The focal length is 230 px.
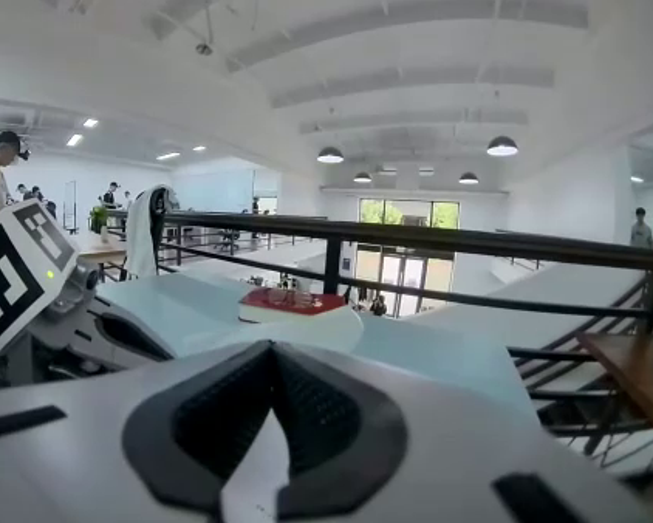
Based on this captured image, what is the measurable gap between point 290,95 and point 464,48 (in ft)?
10.920

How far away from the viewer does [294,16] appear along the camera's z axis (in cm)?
210.5

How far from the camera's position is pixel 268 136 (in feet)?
15.133

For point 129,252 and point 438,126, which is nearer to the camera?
point 129,252

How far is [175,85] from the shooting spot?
2.602 m

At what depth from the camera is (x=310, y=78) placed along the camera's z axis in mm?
3608

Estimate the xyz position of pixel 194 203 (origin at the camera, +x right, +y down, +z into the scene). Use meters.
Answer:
(-3.356, -1.452, 5.221)

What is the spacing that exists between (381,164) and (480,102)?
2859 millimetres

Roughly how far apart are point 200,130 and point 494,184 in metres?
7.202

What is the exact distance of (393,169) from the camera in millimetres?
6113

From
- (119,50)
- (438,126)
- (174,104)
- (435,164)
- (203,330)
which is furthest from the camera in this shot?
(435,164)

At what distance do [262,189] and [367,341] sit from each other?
534.8cm

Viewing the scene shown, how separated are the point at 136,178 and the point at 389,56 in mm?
6457

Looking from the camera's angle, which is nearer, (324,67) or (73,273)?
(73,273)

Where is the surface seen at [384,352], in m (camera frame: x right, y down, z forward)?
(0.134, 0.205, 0.528)

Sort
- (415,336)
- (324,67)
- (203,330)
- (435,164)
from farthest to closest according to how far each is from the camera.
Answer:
(435,164)
(324,67)
(415,336)
(203,330)

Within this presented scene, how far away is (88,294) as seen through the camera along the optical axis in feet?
0.459

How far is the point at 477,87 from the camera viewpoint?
3.335 m

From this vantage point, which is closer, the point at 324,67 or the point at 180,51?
the point at 180,51

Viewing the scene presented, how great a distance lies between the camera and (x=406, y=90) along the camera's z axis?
3757 millimetres

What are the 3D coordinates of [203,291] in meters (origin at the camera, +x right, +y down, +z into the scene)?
(-0.433, 0.118, 0.763)

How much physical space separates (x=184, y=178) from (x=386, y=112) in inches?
209.20

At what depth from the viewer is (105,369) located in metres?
0.123
